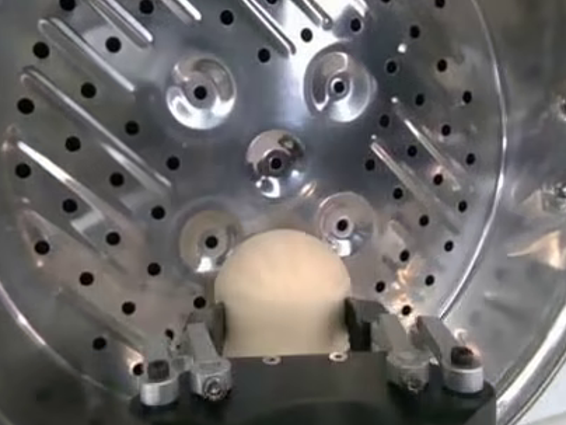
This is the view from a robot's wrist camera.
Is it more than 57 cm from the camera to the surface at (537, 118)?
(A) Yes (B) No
B
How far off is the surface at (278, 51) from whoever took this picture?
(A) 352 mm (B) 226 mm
B
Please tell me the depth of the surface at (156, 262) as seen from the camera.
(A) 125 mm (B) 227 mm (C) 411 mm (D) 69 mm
B
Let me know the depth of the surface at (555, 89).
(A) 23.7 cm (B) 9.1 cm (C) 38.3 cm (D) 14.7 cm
A
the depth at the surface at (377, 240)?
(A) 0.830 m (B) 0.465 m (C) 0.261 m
C
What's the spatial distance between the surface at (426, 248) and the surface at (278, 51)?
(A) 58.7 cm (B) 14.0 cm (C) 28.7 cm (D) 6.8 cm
B
